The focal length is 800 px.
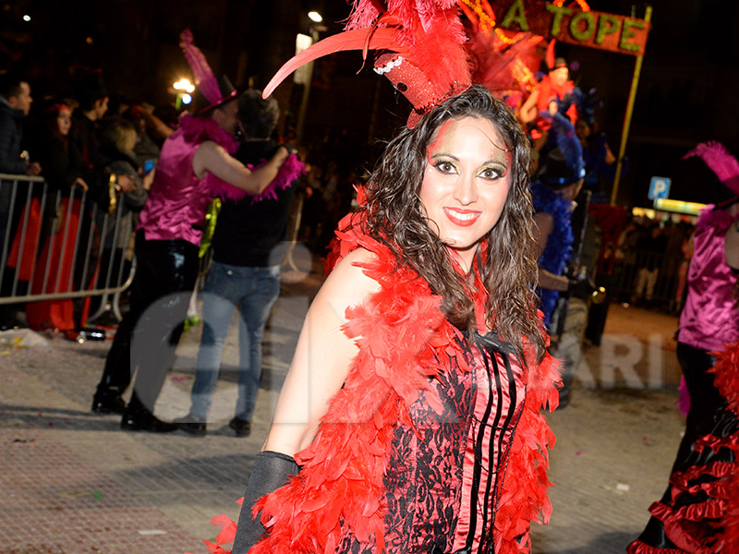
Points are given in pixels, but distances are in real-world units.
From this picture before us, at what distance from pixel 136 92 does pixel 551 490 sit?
24.0 meters

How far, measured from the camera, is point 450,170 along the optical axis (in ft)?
6.17

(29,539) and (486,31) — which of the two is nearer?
(486,31)

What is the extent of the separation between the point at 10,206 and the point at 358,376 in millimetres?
5117

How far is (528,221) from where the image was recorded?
219 cm

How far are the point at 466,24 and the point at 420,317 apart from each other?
10.8 feet

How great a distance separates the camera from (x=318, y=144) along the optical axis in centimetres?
1722

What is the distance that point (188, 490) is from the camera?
394 cm

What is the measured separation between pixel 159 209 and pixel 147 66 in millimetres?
24083

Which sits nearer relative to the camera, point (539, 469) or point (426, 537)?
point (426, 537)

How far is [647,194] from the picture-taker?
3182cm

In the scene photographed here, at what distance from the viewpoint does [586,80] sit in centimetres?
3112

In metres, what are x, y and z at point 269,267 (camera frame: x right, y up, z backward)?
(-0.59, 0.06, -4.69)

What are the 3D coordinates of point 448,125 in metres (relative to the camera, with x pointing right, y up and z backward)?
(0.19, 0.36, -1.90)

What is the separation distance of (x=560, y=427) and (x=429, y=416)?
467 centimetres

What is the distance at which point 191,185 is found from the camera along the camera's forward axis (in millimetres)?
4576

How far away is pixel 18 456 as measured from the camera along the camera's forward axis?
13.0 feet

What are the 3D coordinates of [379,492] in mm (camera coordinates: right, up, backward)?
(21, -460, -1700)

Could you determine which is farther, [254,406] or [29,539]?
[254,406]

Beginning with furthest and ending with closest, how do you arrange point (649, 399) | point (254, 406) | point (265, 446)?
point (649, 399) → point (254, 406) → point (265, 446)

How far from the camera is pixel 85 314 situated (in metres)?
6.79

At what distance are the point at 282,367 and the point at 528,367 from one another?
4.81 m

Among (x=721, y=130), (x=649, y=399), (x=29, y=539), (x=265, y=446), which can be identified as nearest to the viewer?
(x=265, y=446)
